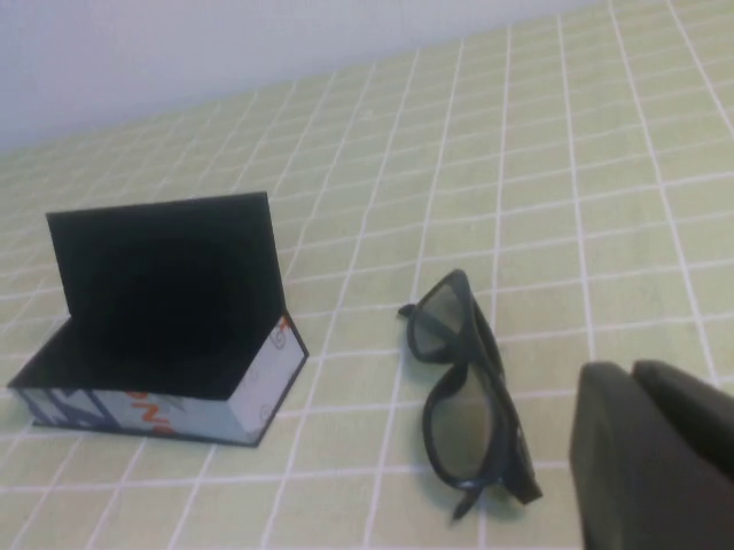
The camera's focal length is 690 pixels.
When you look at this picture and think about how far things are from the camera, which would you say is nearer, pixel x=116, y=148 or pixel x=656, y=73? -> Pixel x=656, y=73
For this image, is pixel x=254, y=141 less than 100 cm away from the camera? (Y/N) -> Y
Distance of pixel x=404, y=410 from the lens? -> 35.3 cm
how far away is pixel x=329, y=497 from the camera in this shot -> 32.5 cm
